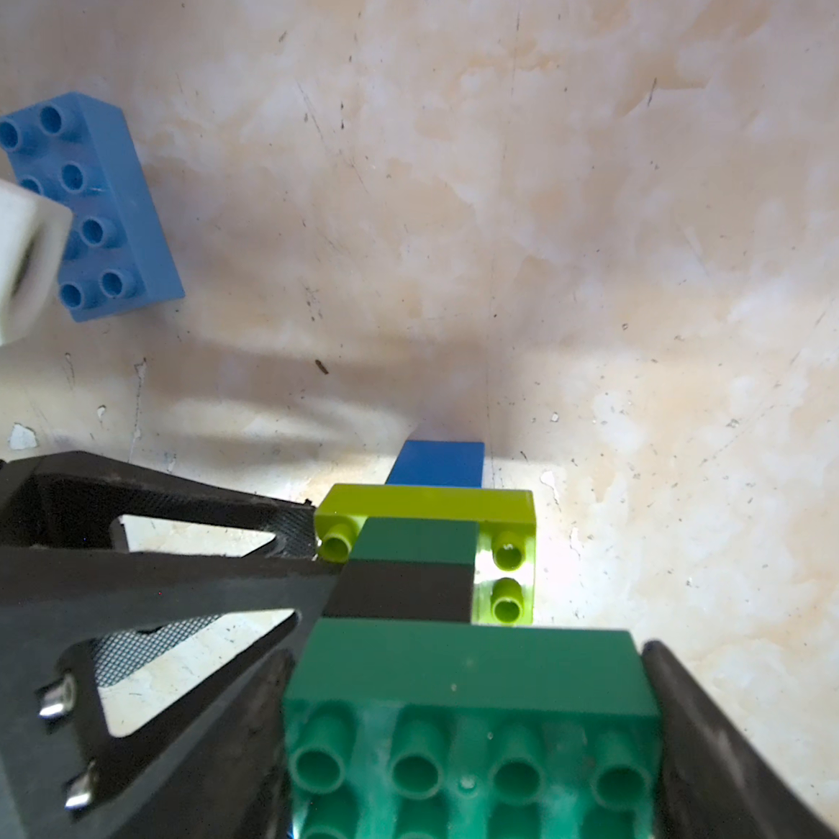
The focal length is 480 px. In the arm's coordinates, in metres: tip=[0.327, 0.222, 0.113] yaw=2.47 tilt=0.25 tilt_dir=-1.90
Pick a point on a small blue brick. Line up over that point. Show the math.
Small blue brick: pixel (63, 139)
Spot straight below the gripper: (465, 675)
Offset right in the picture ≈ -0.139 m
Offset up in the picture ≈ 0.111 m
Picture right, in the arm's axes = (cos(yaw), sin(yaw)) = (cos(2.47), sin(2.47)) = (-0.783, 0.622)
Picture up, in the arm's axes = (-sin(yaw), cos(yaw)) = (-0.622, -0.783)
Move = offset right · picture right + offset up · picture up = -0.139 · (-0.783, 0.622) + 0.111 · (-0.622, -0.783) = (0.040, -0.173) m
New position = tip + move = (0.327, 0.222) + (0.040, -0.173) = (0.367, 0.049) m
Length of the move = √(0.040² + (-0.173)²) = 0.178 m
Lined up before the move (within 0.02 m)? 0.178 ≥ 0.02, so no
